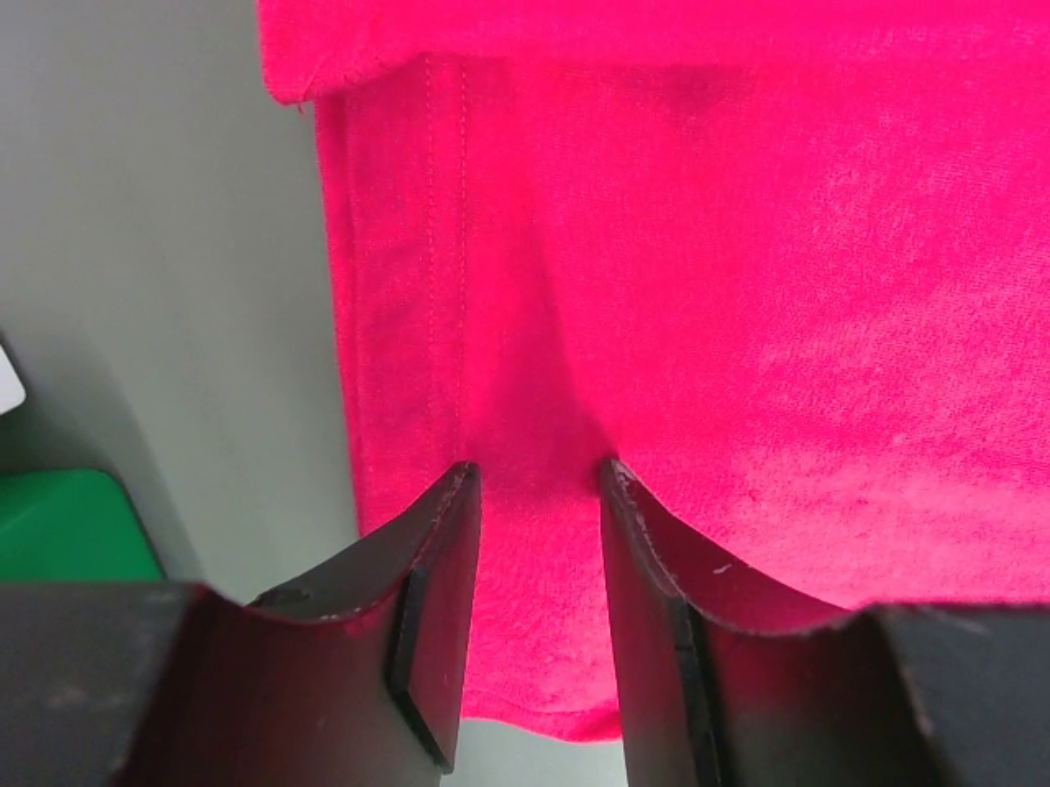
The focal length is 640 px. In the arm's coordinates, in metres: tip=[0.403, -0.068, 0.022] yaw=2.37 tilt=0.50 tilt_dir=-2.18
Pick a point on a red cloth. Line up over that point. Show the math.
Red cloth: at (724, 245)
Where the gripper would land: (538, 470)
Error right in the image ≈ 0.038 m
Error up in the image ≈ 0.053 m
Image right, in the arm's axes = (cos(yaw), sin(yaw)) = (cos(2.37), sin(2.37)) = (-0.717, 0.697)
Image up, in the arm's axes = (-sin(yaw), cos(yaw)) = (-0.697, -0.717)
Move = error right · image right + error up · image up = 0.038 · (-0.717, 0.697) + 0.053 · (-0.697, -0.717) = (-0.064, -0.012) m
New position = tip + move = (0.403, -0.068) + (-0.064, -0.012) = (0.339, -0.080) m
Distance to move = √((-0.064)² + (-0.012)²) = 0.065 m
Lined up already (within 0.02 m)? 0.065 ≥ 0.02, so no
